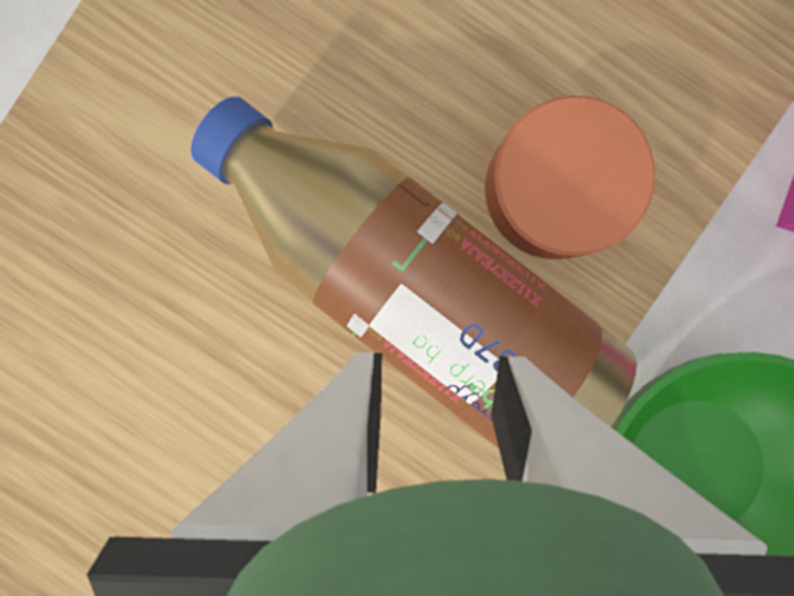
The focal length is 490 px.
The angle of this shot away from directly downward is 1 degree.
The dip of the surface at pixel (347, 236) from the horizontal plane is 4 degrees.
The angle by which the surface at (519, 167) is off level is 0 degrees.
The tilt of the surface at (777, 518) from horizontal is 40 degrees.
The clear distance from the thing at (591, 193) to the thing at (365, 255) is 0.010 m.
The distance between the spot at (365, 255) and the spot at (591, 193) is 0.094 m.
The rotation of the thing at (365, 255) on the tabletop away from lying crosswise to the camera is 38 degrees.
